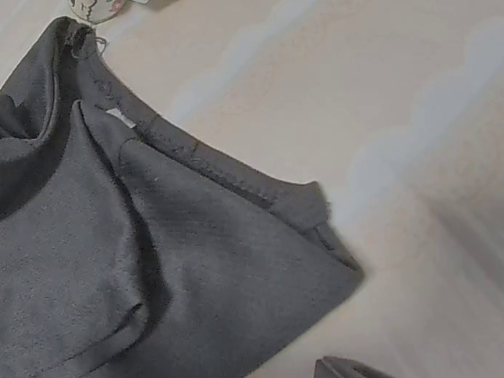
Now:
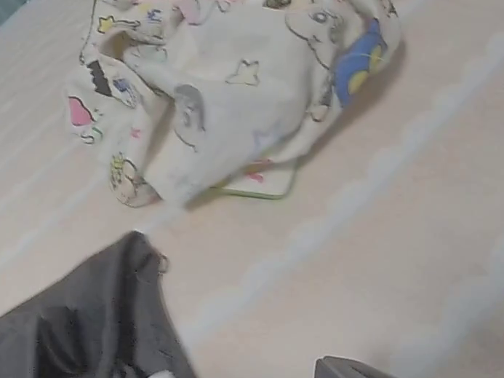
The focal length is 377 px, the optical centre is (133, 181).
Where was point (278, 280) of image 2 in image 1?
[263, 51]
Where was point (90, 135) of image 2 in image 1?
out of view
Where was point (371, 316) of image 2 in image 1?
[379, 68]
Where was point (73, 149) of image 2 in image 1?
out of view
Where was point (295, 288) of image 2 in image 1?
[285, 55]
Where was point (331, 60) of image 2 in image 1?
out of view
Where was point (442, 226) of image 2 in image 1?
out of view
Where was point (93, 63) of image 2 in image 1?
out of view
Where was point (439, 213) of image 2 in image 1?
out of view
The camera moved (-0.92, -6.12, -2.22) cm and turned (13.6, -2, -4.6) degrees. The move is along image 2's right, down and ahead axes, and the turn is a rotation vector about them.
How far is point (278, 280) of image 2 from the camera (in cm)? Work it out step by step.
Match in image 1: (263, 51)
Lens distortion: too large to triangulate
Depth ≈ 17.4 cm
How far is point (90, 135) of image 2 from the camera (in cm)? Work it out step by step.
Match in image 1: out of view, so can't triangulate
Depth ≈ 29.9 cm
